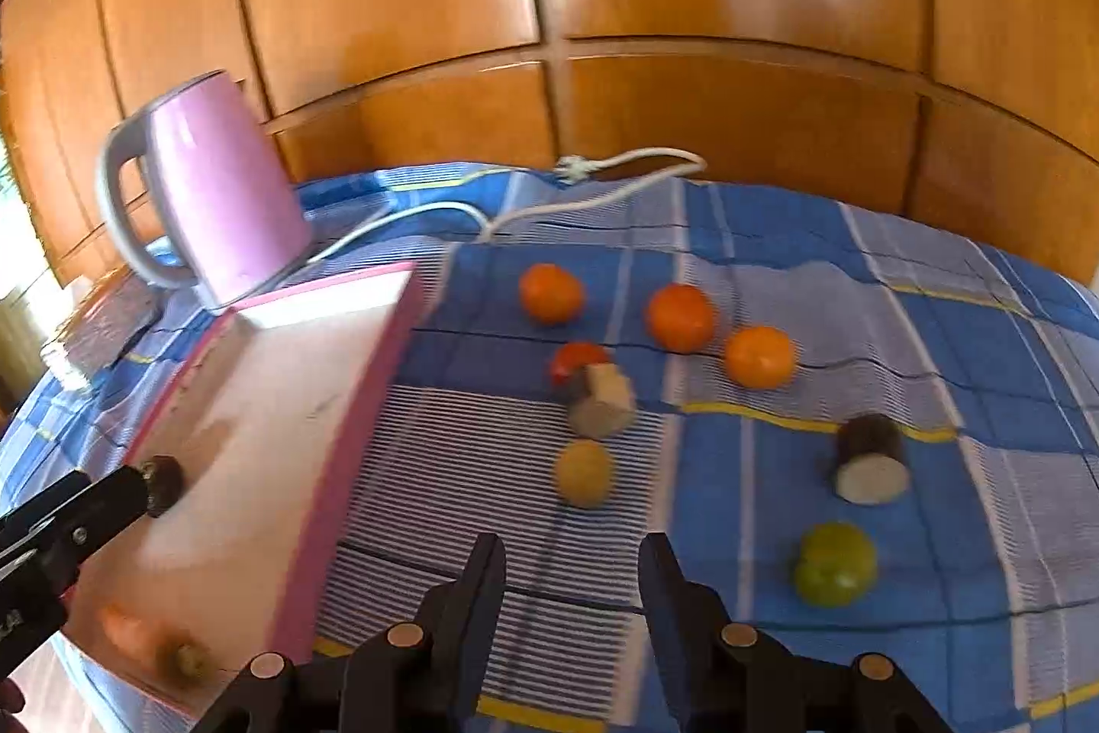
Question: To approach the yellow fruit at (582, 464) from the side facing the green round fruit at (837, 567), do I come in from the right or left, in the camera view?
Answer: right

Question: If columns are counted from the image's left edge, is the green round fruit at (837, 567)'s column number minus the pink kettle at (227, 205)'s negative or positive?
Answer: positive

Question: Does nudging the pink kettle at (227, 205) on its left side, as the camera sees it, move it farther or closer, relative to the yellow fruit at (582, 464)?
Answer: closer

